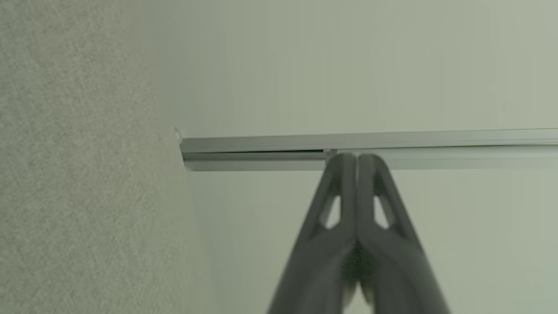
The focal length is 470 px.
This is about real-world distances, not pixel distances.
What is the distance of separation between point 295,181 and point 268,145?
0.080m

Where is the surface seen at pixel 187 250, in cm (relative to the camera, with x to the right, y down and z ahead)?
(-8.0, 8.4, 44.8)

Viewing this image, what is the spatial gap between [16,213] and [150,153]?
0.505ft

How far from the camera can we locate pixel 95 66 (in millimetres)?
305

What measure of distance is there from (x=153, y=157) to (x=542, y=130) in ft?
1.931

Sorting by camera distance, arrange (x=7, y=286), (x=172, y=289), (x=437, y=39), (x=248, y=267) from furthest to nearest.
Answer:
(x=248, y=267) → (x=437, y=39) → (x=172, y=289) → (x=7, y=286)

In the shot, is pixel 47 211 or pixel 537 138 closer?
pixel 47 211

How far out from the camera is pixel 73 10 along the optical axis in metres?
0.284

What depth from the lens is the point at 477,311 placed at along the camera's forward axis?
88.8cm

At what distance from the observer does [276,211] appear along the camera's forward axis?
2.730ft

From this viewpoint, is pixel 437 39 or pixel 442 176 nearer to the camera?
pixel 437 39

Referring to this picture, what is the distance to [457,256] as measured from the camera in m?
0.831

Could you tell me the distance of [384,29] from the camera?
0.647 meters

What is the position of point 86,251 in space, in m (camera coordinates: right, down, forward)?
(-0.105, 0.053, 0.285)

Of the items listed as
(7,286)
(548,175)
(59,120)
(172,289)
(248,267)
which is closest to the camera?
(7,286)

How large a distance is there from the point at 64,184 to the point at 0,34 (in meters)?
0.081

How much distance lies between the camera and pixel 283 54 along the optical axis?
2.268 feet

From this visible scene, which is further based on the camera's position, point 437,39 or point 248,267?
point 248,267

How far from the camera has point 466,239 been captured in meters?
0.812

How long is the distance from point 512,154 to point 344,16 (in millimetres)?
350

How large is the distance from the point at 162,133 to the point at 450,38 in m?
0.434

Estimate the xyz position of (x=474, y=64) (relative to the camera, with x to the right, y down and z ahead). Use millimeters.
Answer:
(287, -139, 646)

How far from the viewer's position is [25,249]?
0.238 meters
